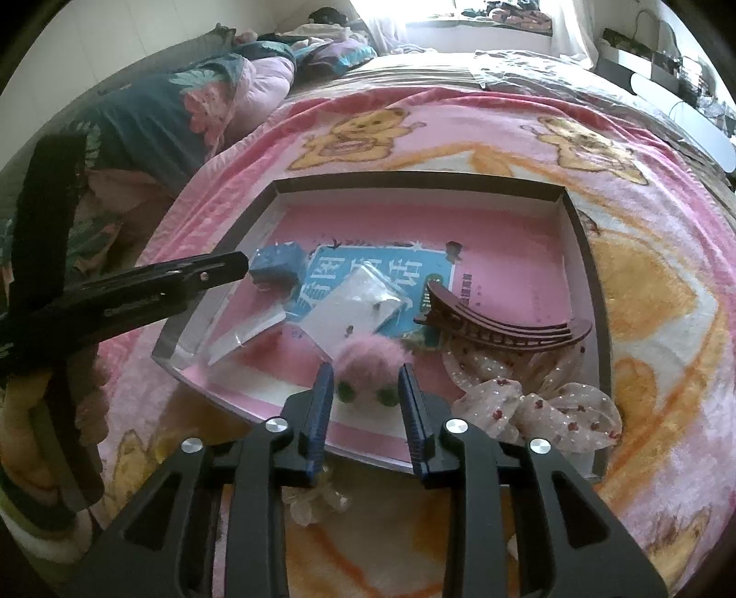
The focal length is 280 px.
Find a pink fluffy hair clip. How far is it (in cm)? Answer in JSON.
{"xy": [370, 367], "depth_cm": 14.2}
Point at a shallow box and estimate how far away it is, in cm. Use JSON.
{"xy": [413, 180], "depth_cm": 24.1}
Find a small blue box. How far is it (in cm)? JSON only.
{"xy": [276, 263], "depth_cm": 21.5}
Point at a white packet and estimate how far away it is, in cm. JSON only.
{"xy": [352, 311], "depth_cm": 18.6}
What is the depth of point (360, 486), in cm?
13.4
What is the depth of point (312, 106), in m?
0.501
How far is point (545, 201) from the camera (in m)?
0.200
